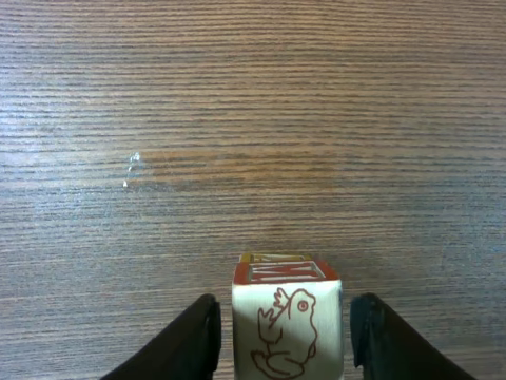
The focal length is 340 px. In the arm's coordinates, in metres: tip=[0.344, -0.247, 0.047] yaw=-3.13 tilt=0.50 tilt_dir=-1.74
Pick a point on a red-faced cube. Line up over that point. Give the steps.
Red-faced cube: at (287, 312)
Going straight down, the gripper lands at: (289, 312)
Offset right in the image ~ -0.001 m
Offset up in the image ~ 0.001 m
Image right, in the arm's axes = (cos(yaw), sin(yaw)) = (cos(-3.13), sin(-3.13)) = (-1.000, -0.012)
Image up, in the arm's axes = (-sin(yaw), cos(yaw)) = (0.012, -1.000)
Move = offset right * image right + offset up * image up = -0.001 * (-1.000, -0.012) + 0.001 * (0.012, -1.000) = (0.001, -0.001) m
Target = tip + move = (0.344, -0.247) + (0.001, -0.001) = (0.345, -0.248) m
Distance to move = sqrt(0.001**2 + (-0.001)**2) = 0.001 m
Already lined up (within 0.02 m)? 0.001 < 0.02, so yes
